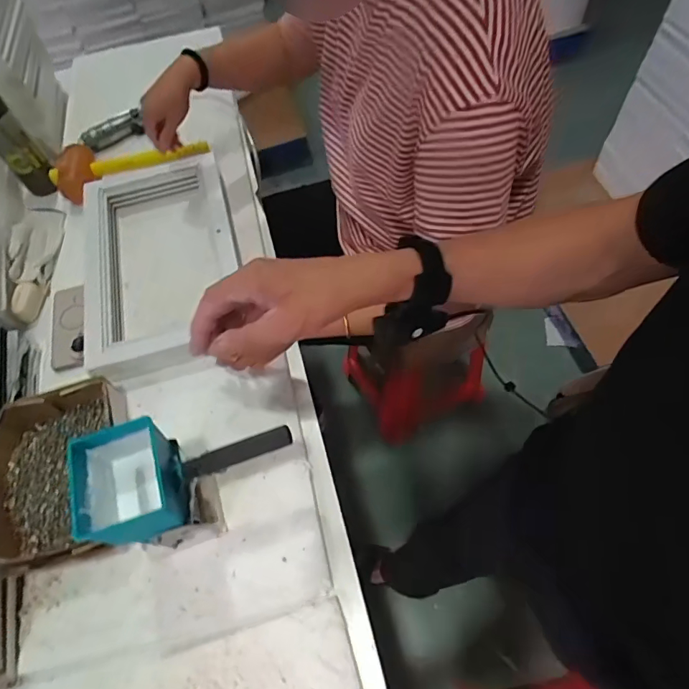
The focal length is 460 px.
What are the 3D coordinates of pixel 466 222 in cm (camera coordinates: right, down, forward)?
(18.3, -18.3, 70.8)

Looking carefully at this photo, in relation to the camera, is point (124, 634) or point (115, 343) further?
point (115, 343)

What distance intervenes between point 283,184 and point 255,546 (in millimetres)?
2368

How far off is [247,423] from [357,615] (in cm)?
30.3

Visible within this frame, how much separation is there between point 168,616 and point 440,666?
3.242 ft

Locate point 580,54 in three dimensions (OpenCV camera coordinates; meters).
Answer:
(1.064, -1.304, 2.167)

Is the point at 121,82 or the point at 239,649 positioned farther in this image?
the point at 121,82

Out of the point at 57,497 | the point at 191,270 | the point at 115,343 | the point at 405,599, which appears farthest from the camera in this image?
the point at 405,599

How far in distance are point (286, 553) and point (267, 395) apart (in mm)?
232

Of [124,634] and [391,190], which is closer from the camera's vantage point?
[124,634]

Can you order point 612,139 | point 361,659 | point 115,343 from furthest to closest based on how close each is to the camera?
point 612,139 → point 115,343 → point 361,659

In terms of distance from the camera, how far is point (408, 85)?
0.549 meters

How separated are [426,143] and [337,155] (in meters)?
0.317

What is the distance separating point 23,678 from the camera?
53.6 centimetres

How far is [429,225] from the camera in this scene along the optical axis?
2.367ft

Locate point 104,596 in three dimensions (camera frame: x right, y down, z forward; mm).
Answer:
(-310, 326, 568)

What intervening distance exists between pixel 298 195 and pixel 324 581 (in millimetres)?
845

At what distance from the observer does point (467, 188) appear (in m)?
0.642

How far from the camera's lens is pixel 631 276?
1.354 feet

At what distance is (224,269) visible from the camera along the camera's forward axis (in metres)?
0.831

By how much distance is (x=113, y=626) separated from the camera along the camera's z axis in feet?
1.812

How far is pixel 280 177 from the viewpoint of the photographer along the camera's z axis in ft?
8.407

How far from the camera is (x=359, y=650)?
0.528 m
